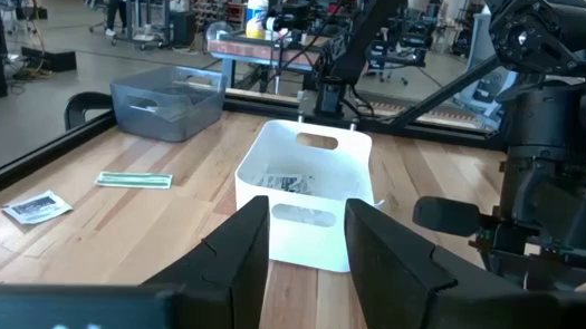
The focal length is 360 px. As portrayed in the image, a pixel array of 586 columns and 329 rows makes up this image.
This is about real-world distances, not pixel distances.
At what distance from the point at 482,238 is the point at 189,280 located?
1.010 ft

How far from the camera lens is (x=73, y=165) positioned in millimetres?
471

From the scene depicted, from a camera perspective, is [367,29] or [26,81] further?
[26,81]

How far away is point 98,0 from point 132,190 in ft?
17.41

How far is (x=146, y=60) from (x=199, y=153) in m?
3.85

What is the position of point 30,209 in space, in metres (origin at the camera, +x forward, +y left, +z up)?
(0.377, 0.282, -0.048)

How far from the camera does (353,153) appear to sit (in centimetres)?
48.1

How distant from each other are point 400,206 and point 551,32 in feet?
0.85

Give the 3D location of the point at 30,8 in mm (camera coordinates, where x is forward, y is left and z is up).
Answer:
(4131, 3137, 1867)

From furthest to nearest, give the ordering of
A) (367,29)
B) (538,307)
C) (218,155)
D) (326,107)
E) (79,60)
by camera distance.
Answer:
1. (79,60)
2. (326,107)
3. (367,29)
4. (218,155)
5. (538,307)

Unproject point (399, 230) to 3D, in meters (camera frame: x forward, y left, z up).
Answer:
(0.083, -0.024, -0.015)

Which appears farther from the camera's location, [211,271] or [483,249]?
[483,249]

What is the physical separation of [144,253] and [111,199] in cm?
11.1

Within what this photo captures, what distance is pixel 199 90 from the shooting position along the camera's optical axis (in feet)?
2.24

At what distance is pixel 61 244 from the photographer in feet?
1.10

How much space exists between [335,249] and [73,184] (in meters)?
0.33

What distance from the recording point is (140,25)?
4.35 m

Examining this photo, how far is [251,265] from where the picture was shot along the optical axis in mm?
71

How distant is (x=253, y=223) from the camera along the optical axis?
84 mm

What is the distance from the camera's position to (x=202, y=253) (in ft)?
0.22

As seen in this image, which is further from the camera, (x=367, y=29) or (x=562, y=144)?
(x=367, y=29)

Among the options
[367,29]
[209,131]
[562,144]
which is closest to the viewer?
[562,144]

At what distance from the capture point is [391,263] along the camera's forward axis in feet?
0.25
